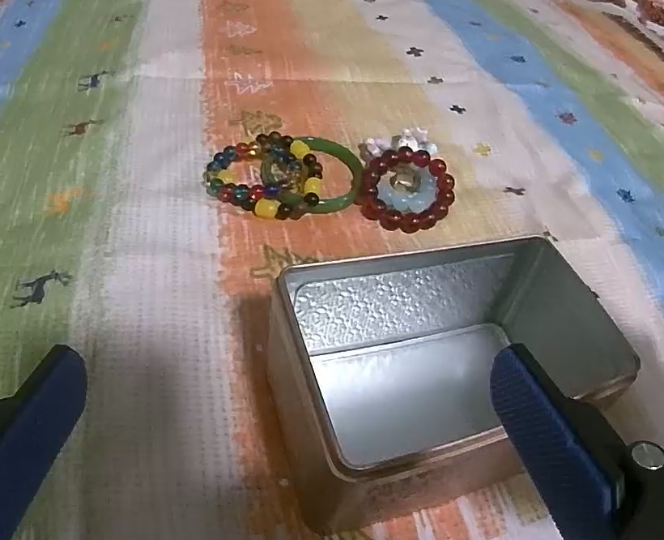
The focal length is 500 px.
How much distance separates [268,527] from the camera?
18.9cm

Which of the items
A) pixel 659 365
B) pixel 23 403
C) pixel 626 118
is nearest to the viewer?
pixel 23 403

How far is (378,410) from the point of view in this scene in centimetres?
24.0

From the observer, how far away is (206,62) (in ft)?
1.439

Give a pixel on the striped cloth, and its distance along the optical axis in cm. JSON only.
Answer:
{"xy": [36, 181], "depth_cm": 29.9}

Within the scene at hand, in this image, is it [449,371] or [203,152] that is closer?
[449,371]

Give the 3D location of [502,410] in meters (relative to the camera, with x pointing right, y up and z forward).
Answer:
(0.041, -0.034, 0.110)

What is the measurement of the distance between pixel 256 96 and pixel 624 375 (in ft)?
1.169

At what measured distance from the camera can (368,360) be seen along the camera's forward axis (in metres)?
0.257

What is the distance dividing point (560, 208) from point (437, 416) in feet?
0.705

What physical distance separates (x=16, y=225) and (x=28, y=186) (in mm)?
40

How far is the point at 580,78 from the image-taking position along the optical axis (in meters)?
0.560

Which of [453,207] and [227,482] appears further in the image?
[453,207]

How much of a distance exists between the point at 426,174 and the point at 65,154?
27.0 centimetres

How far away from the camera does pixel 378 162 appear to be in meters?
0.352

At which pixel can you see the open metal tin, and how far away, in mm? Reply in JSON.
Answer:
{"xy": [451, 367], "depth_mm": 261}

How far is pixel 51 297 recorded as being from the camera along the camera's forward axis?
241 millimetres

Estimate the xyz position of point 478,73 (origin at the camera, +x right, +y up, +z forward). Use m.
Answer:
(0.167, 0.213, 0.505)

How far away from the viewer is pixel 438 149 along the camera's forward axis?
0.399 meters
